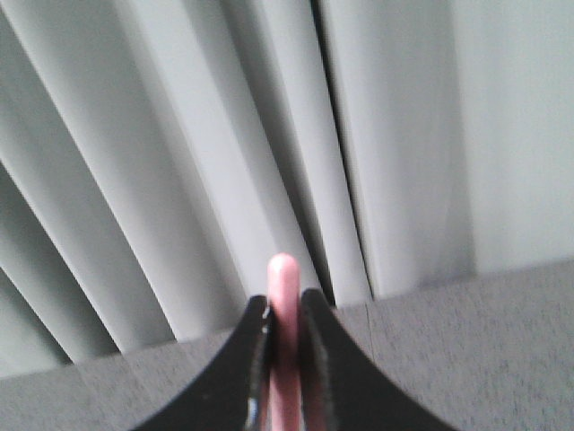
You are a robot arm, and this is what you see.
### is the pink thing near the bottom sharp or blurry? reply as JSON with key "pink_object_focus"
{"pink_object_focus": "blurry"}

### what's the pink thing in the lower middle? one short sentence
It's a slim pink stick-like object with a rounded tip.

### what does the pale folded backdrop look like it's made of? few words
Fabric, like a curtain

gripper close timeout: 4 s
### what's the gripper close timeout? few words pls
4 s

### Estimate the distance between the camera and pixel (164, 262). Tell me briefly.
About 49.1 cm.

